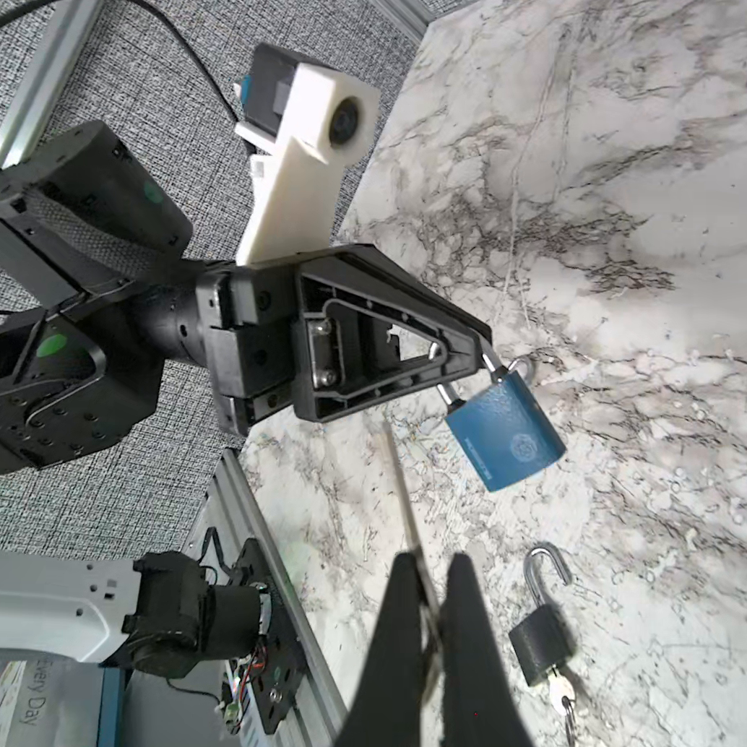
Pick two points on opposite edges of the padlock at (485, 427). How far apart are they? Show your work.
Real span ≈ 3.5 cm
Edge pixels: (460, 443), (534, 399)
Apparent span = √((534 − 460)² + (443 − 399)²) = 86 px
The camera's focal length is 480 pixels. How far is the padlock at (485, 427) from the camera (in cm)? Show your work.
Depth = focal length × real span / apparent span = 480 × 3.5 / 86 = 19.5 cm
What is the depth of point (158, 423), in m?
0.73
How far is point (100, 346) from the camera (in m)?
0.24
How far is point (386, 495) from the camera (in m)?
0.45
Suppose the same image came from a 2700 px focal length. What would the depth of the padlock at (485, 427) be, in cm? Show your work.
Depth = focal length × real span / apparent span = 2700 × 3.5 / 86 = 109.9 cm
